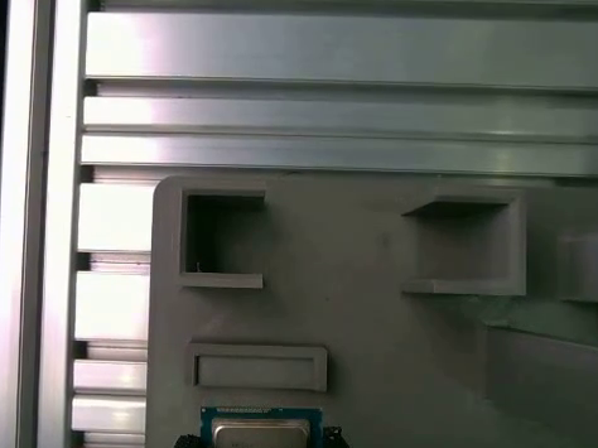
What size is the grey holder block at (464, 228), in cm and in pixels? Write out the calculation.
Physical size ≈ 3.9 cm
Edges: (463, 293), (465, 187)
Size in the image = √((465 - 463)² + (293 - 187)²) = 106 px
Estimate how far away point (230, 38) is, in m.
0.228
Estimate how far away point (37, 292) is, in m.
0.230
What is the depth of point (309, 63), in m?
0.227
